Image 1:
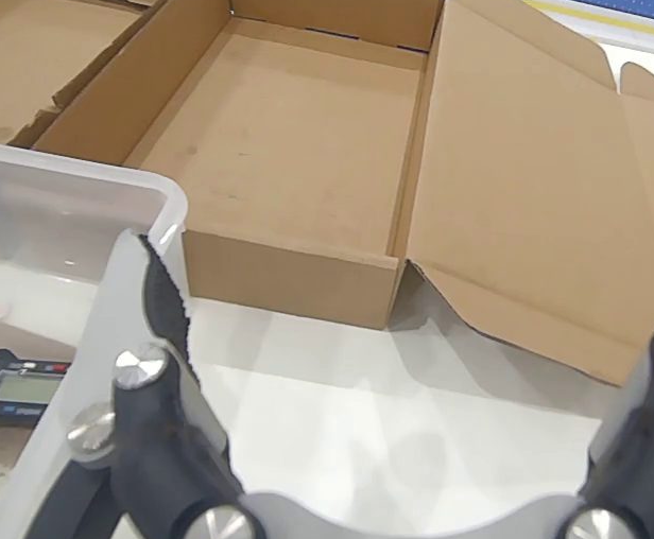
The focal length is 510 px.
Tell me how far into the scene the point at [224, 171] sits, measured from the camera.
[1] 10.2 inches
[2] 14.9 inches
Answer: [2]
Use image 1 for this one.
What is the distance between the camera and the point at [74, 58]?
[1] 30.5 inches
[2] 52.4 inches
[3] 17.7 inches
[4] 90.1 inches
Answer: [3]
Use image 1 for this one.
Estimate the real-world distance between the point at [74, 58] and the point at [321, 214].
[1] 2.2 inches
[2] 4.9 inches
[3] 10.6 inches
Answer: [3]
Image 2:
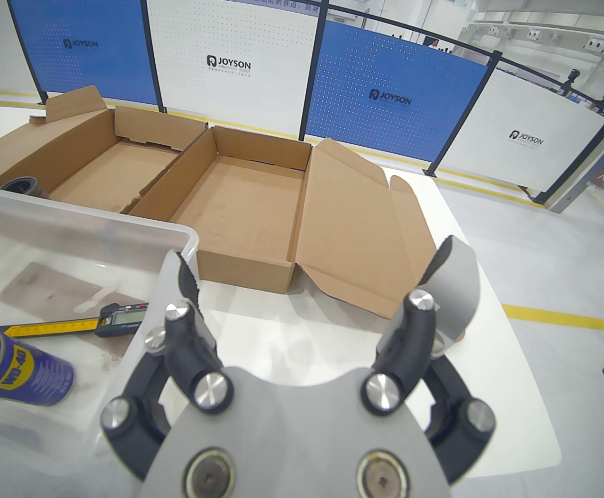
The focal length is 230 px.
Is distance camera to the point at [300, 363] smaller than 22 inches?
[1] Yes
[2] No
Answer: [1]
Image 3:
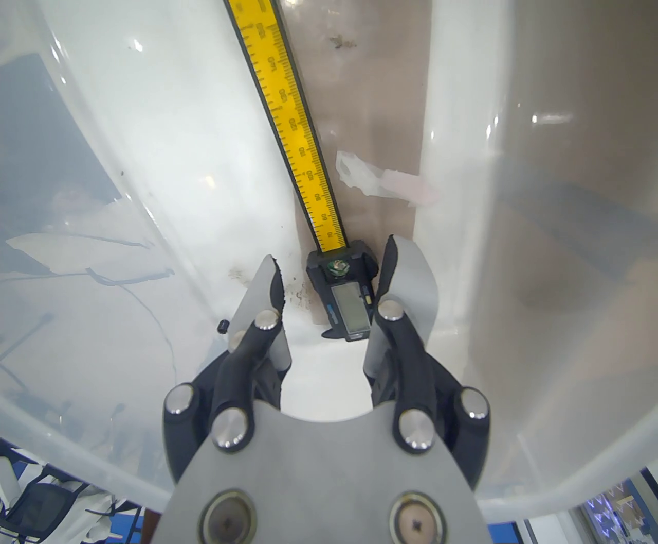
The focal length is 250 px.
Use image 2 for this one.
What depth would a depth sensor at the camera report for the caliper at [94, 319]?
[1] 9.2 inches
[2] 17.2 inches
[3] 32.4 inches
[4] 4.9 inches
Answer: [1]
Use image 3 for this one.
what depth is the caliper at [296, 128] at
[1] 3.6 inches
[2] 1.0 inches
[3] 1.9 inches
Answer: [1]
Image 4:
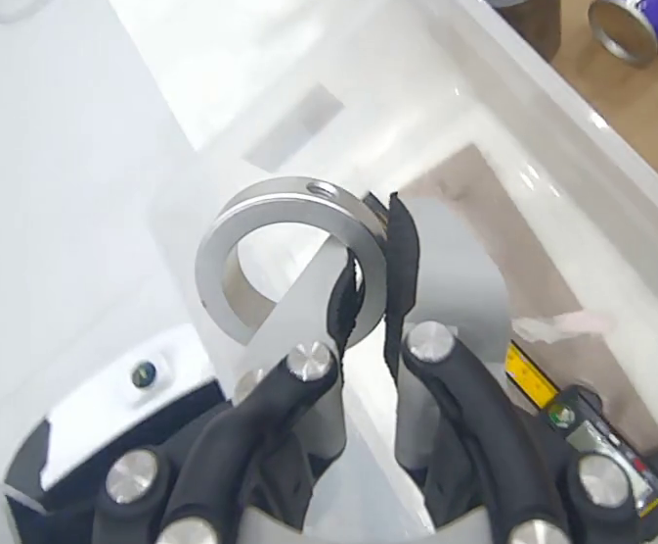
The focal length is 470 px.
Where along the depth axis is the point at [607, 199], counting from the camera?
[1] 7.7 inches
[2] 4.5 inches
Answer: [1]
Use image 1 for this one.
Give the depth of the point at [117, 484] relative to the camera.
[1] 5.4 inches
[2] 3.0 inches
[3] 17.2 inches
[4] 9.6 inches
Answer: [2]
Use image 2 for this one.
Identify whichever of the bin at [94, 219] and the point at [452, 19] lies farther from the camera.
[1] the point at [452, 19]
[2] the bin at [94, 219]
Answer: [1]
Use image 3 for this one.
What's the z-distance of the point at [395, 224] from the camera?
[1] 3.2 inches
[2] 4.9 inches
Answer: [2]
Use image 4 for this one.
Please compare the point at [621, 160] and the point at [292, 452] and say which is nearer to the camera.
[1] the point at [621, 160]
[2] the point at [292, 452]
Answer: [2]
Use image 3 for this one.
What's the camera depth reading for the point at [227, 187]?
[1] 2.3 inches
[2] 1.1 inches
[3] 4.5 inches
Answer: [3]
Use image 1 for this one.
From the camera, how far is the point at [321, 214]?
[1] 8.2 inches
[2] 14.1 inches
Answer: [2]
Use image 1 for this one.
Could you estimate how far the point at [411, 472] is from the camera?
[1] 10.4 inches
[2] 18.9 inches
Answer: [1]
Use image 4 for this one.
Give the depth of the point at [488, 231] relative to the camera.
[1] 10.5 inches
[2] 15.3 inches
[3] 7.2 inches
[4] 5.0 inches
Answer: [1]
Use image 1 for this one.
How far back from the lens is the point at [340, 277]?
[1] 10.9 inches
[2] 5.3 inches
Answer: [1]
